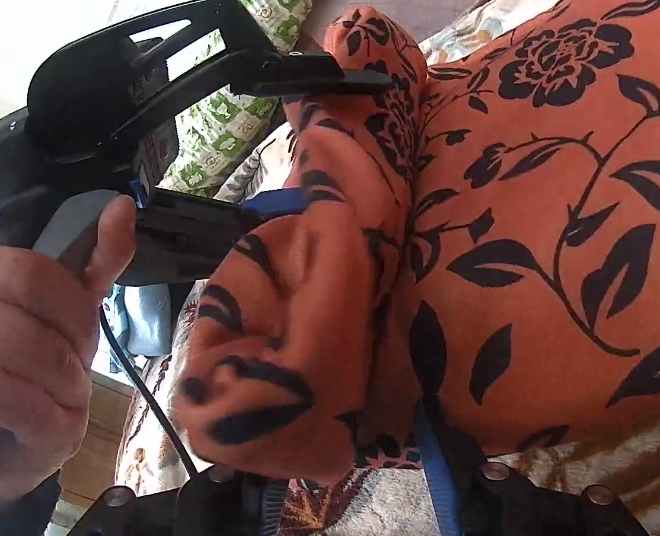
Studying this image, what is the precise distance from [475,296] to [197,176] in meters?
0.519

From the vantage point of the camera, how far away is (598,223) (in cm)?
8.9

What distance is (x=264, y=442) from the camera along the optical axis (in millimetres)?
76

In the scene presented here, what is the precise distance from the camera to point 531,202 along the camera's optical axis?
4.38 inches

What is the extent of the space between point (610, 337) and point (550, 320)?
1.9 cm

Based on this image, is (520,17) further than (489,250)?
Yes

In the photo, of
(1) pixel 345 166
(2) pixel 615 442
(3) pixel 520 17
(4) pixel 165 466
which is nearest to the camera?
(2) pixel 615 442

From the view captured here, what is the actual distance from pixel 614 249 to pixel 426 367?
70mm

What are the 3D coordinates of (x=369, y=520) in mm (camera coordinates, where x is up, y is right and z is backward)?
(-106, 15, -127)

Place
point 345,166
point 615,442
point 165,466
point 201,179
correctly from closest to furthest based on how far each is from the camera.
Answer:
point 615,442 < point 345,166 < point 165,466 < point 201,179

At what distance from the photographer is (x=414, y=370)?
0.112 meters

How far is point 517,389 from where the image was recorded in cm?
9.0

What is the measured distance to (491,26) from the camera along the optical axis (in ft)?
0.846

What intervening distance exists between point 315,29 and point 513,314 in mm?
483

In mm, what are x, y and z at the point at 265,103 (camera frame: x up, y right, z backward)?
(235, -93, -477)

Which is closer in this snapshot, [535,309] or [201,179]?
[535,309]

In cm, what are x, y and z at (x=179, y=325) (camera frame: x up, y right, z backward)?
(-8.5, -23.8, -53.7)

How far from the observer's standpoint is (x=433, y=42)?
1.076 ft

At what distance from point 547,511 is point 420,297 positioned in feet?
0.258

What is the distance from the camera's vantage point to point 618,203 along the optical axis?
0.086m

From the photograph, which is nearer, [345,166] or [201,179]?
[345,166]

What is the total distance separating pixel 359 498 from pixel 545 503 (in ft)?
0.340

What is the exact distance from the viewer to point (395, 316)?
0.123m
